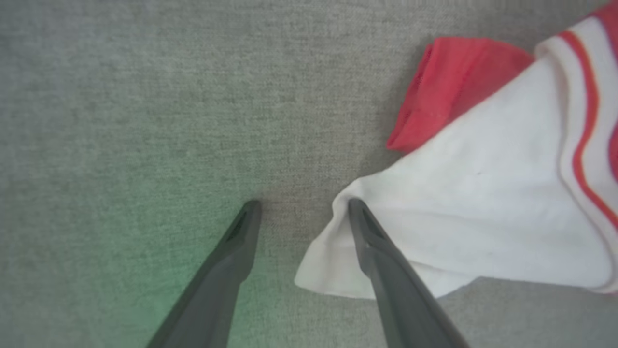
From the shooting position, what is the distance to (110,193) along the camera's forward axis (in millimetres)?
81

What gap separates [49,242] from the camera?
81mm

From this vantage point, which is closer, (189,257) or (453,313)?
(189,257)

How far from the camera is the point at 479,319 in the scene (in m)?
0.126

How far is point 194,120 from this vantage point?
3.20 inches

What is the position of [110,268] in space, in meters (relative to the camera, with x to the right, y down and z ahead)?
(-0.075, 0.039, 0.086)

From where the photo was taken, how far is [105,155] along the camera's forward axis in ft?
0.258

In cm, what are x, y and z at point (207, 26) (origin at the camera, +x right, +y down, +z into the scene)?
(-3.4, -4.6, 7.7)

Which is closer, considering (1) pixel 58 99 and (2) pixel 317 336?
(1) pixel 58 99

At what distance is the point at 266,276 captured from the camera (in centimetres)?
9.7

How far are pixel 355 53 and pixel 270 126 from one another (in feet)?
0.133

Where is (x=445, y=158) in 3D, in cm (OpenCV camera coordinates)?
(4.9, -0.3, 8.5)

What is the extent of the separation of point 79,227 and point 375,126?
0.379 feet

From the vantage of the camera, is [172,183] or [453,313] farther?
[453,313]

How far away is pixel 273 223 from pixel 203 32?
7.2cm

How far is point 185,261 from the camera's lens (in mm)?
90

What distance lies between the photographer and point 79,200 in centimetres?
8.0

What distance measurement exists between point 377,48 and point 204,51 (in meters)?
0.061

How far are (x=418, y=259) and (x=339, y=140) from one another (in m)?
0.058

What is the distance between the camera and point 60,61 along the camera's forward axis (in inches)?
2.83
